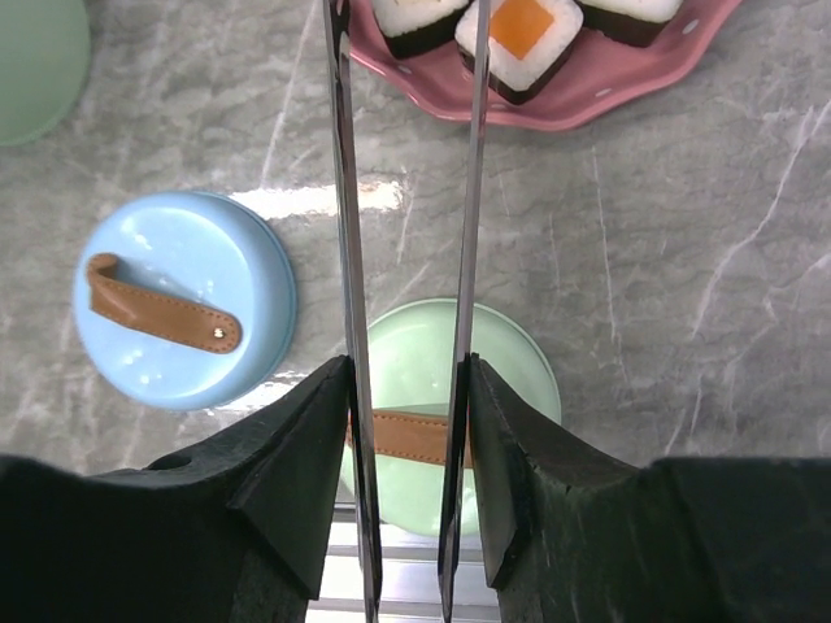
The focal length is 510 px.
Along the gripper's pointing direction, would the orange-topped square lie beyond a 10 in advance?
No.
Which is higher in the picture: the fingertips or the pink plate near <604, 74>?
The pink plate near <604, 74>.
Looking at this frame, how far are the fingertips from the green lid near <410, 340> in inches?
About 3.0 in.
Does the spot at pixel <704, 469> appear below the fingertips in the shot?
Yes.
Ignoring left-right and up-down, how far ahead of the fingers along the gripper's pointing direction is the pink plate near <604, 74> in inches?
About 5.4 in.
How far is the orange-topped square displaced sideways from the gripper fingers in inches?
1.7 in right.
